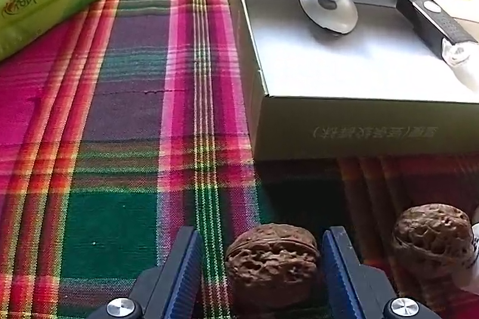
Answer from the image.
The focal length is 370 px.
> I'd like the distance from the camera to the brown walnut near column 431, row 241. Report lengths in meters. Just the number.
0.112
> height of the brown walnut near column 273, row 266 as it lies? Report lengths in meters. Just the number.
0.023
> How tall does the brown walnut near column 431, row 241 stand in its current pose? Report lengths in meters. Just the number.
0.028
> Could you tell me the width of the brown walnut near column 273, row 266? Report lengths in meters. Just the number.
0.028
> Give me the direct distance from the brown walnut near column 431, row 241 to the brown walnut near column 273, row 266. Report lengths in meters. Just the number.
0.055
